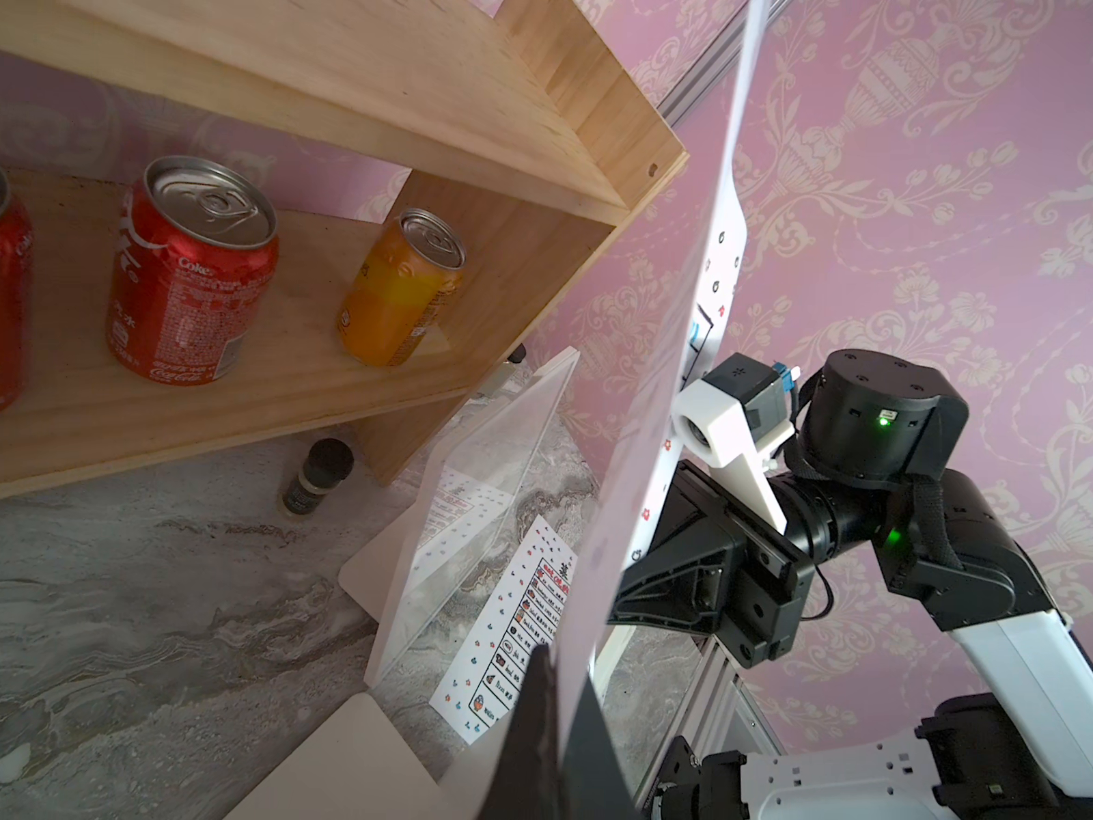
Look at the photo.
Q: Can u tell how long the orange can at (408,280) is
Answer in cm.
A: approximately 12.0 centimeters
Q: length the red can at (199,243) please
Answer in cm.
A: approximately 11.9 centimeters
